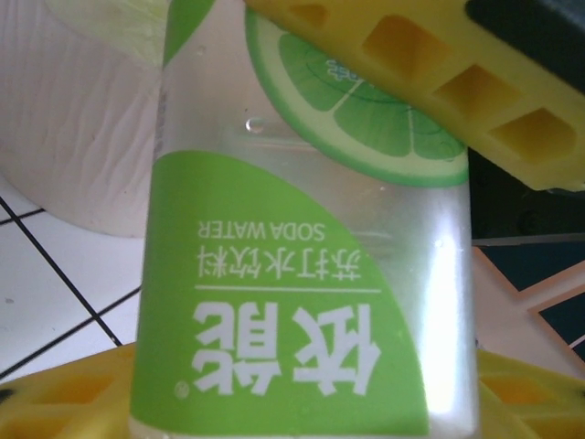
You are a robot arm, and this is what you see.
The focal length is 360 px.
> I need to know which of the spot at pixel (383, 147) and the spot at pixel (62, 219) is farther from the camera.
the spot at pixel (62, 219)
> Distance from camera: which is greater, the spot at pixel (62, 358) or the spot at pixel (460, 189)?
the spot at pixel (62, 358)
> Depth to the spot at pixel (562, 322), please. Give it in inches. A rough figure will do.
22 inches
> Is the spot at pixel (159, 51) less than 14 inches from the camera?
yes
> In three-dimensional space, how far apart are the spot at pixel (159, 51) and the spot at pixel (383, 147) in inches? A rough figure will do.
7 inches
